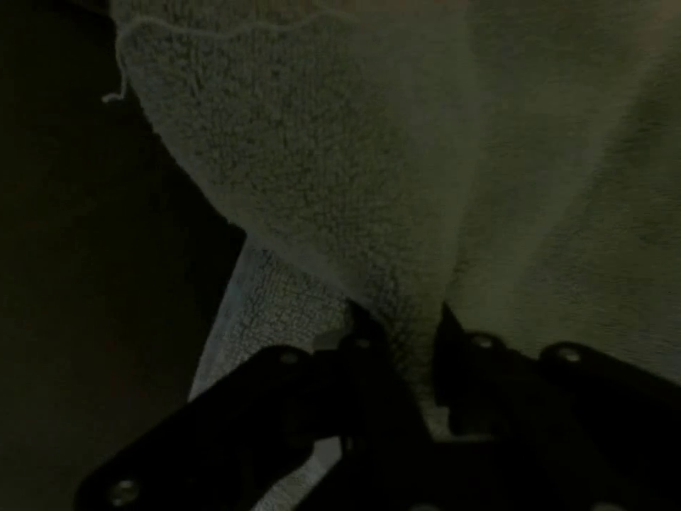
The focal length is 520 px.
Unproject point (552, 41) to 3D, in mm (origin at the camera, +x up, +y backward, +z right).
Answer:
(78, -197, 77)

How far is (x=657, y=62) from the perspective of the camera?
207mm

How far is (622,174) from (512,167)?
0.165ft

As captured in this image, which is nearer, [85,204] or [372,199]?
[372,199]

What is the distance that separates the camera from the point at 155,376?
234 mm

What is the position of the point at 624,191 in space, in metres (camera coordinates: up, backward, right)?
(0.026, -0.222, 0.115)

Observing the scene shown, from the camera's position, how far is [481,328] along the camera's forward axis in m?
0.221

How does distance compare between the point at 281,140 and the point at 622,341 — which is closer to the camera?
the point at 281,140

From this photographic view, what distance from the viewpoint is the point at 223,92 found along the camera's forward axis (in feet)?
0.468

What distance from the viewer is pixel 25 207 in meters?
0.203

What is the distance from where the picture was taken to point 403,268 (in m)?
0.154

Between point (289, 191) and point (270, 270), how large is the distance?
4.3 cm

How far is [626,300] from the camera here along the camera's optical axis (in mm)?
225

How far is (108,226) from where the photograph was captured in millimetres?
213

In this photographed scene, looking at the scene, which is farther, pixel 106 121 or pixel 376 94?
pixel 106 121

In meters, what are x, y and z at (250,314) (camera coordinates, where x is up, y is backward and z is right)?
(-0.021, -0.189, -0.033)

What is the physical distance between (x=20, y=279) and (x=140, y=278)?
48 millimetres

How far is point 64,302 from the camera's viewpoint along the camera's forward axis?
214 millimetres

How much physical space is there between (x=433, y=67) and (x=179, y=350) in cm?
16.1

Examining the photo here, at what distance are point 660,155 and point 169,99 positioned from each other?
0.190 metres

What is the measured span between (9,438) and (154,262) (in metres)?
0.103
